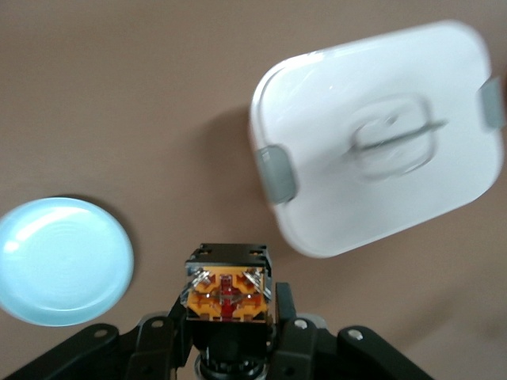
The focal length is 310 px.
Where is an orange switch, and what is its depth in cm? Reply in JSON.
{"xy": [227, 290], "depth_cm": 11.8}
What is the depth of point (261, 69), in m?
0.482
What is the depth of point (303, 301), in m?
0.540
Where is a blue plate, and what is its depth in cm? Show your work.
Location: (59, 261)
Edges: (66, 198), (66, 325)
Size in the image = 325 − 198 = 127 px
Actual size ≈ 18.5 cm
Depth = focal length × actual size / size in the image = 310 × 18.5 / 127 = 45.2 cm
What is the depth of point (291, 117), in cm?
34.3
